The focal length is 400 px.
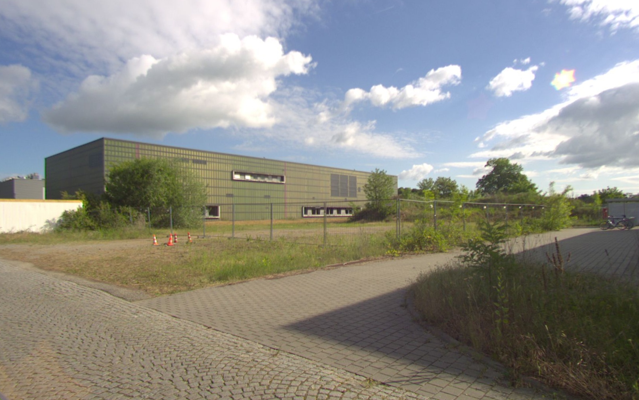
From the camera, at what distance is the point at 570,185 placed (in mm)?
31398

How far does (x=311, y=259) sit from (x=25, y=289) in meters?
6.53

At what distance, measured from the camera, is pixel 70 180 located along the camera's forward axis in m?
52.8

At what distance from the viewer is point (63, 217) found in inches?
1170

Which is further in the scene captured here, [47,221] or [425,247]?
[47,221]

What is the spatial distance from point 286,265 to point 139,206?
90.1 feet

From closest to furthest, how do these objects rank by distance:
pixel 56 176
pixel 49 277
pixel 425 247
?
pixel 49 277 → pixel 425 247 → pixel 56 176

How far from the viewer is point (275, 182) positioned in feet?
214

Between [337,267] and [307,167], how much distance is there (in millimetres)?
61857

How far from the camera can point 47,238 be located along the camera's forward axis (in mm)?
25410

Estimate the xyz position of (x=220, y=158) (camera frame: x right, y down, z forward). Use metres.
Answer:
(-14.47, -5.90, 57.51)

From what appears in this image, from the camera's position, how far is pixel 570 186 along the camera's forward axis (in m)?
31.3

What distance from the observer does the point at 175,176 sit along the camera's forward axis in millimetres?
35770

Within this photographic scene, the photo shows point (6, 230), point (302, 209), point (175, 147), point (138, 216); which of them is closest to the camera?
point (6, 230)

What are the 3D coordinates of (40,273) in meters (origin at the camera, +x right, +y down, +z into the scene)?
(-7.43, 1.91, 10.40)

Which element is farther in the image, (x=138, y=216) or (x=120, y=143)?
(x=120, y=143)

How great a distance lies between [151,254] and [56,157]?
171 feet

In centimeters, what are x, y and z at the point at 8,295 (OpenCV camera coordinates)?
(-588, 176, 737)

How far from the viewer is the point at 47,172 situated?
5933 centimetres

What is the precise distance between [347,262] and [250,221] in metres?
47.0

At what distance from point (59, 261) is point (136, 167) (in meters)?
22.4

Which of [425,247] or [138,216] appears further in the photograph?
[138,216]

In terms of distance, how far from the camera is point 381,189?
5901 centimetres
